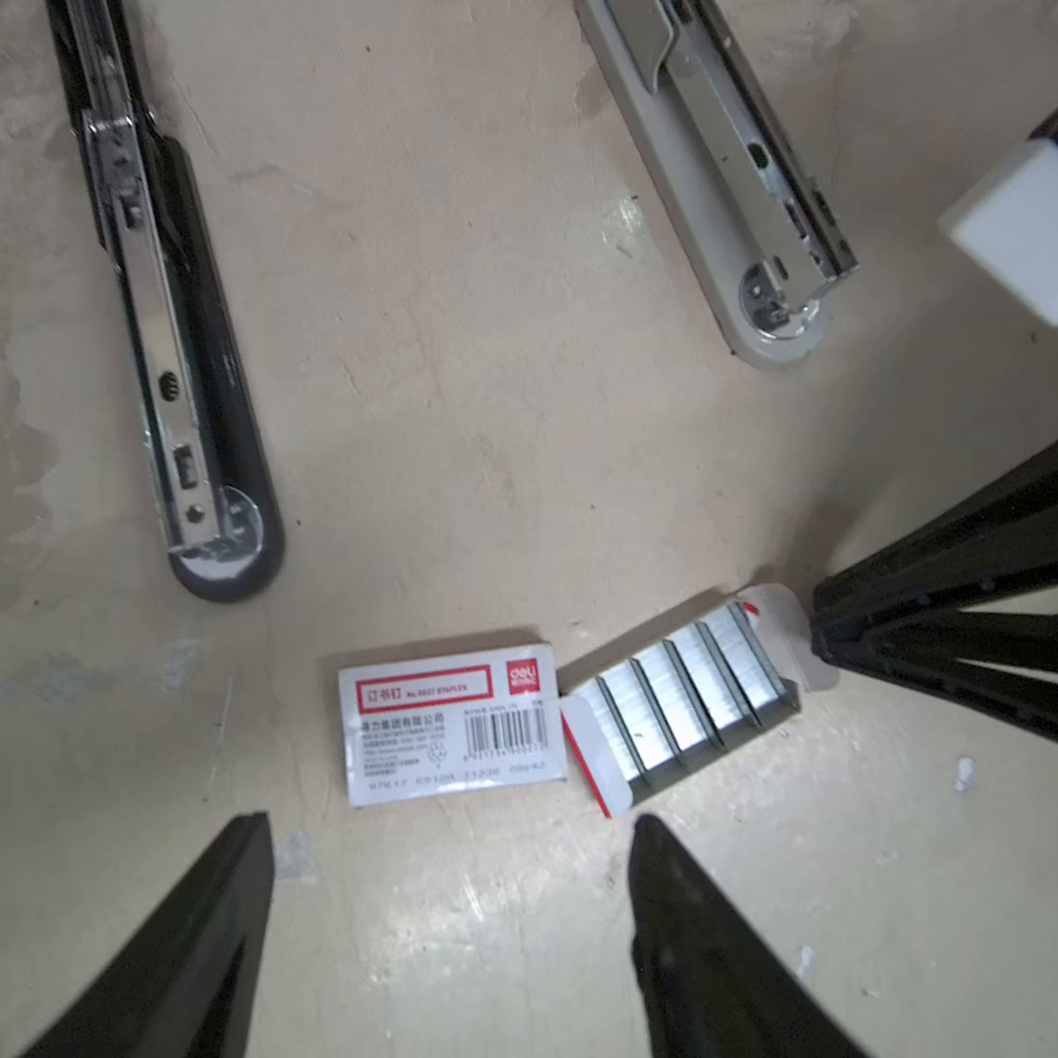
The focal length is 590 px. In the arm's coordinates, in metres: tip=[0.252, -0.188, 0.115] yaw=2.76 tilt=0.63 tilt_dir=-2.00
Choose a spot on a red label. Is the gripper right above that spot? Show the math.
Red label: at (451, 718)
Spot straight below the gripper: (427, 737)
Gap right in the picture ≈ 0.008 m
Gap up in the picture ≈ 0.005 m
Picture right, in the arm's axes = (cos(yaw), sin(yaw)) = (cos(2.76), sin(2.76)) = (-0.928, 0.372)
Picture up, in the arm's axes = (-sin(yaw), cos(yaw)) = (-0.372, -0.928)
Move = gap right × picture right + gap up × picture up = 0.008 × (-0.928, 0.372) + 0.005 × (-0.372, -0.928) = (-0.009, -0.002) m
Goal = tip + move = (0.252, -0.188) + (-0.009, -0.002) = (0.243, -0.190) m
Distance to move = √((-0.009)² + (-0.002)²) = 0.009 m
Lined up (within 0.02 m)? 0.009 < 0.02, so yes
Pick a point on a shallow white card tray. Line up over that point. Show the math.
Shallow white card tray: at (589, 746)
Spot straight below the gripper: (427, 737)
Gap right in the picture ≈ 0.054 m
Gap up in the picture ≈ -0.005 m
Picture right, in the arm's axes = (cos(yaw), sin(yaw)) = (cos(2.76), sin(2.76)) = (-0.928, 0.372)
Picture up, in the arm's axes = (-sin(yaw), cos(yaw)) = (-0.372, -0.928)
Move = gap right × picture right + gap up × picture up = 0.054 × (-0.928, 0.372) + (-0.005) × (-0.372, -0.928) = (-0.048, 0.025) m
Goal = tip + move = (0.252, -0.188) + (-0.048, 0.025) = (0.204, -0.163) m
Distance to move = √((-0.048)² + 0.025²) = 0.054 m
Already lined up (within 0.02 m)? 0.054 ≥ 0.02, so no
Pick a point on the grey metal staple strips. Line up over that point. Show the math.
Grey metal staple strips: at (683, 703)
Spot straight below the gripper: (427, 737)
Gap right in the picture ≈ 0.087 m
Gap up in the picture ≈ 0.007 m
Picture right, in the arm's axes = (cos(yaw), sin(yaw)) = (cos(2.76), sin(2.76)) = (-0.928, 0.372)
Picture up, in the arm's axes = (-sin(yaw), cos(yaw)) = (-0.372, -0.928)
Move = gap right × picture right + gap up × picture up = 0.087 × (-0.928, 0.372) + 0.007 × (-0.372, -0.928) = (-0.083, 0.026) m
Goal = tip + move = (0.252, -0.188) + (-0.083, 0.026) = (0.169, -0.162) m
Distance to move = √((-0.083)² + 0.026²) = 0.087 m
Already lined up (within 0.02 m)? 0.087 ≥ 0.02, so no
